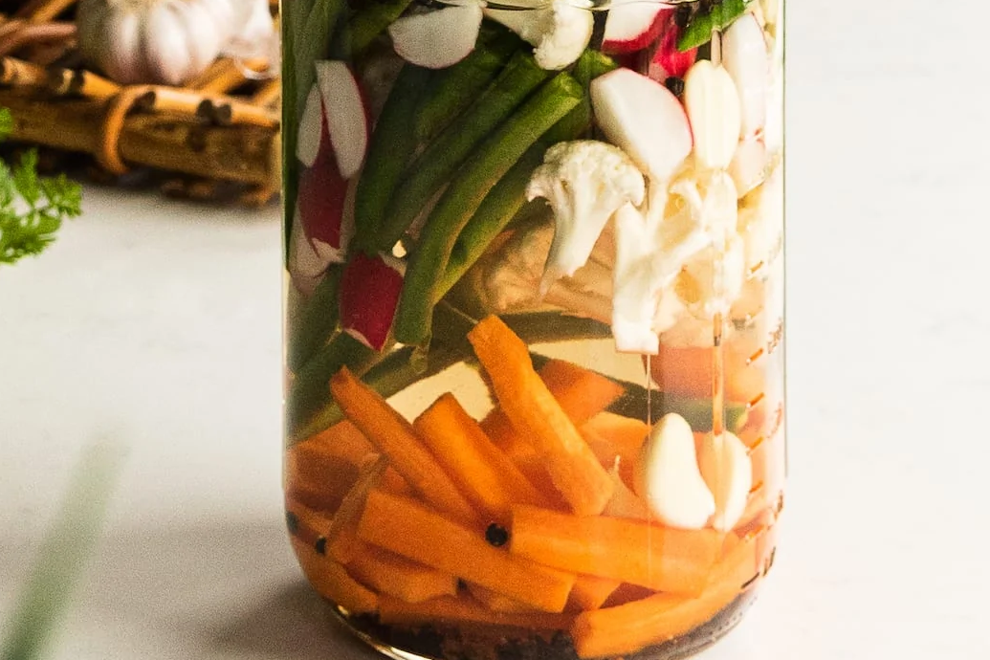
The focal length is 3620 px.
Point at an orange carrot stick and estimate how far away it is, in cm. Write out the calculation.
Position in the image: (458, 549)
Endpoints: (363, 510), (566, 597)
Size in pixels = sqrt((566 - 363)^2 + (597 - 510)^2) = 221 px
Physical size: about 4.8 cm
Distance = focal length * physical size / size in pixels = 3620 * 4.8 / 221 = 78.6 cm
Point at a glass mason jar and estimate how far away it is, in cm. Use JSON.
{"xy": [531, 146], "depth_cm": 75.8}
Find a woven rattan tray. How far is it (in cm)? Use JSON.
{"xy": [28, 48], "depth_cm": 116.6}
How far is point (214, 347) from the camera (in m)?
1.004
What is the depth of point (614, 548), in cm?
77.5
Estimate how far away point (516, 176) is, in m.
0.759
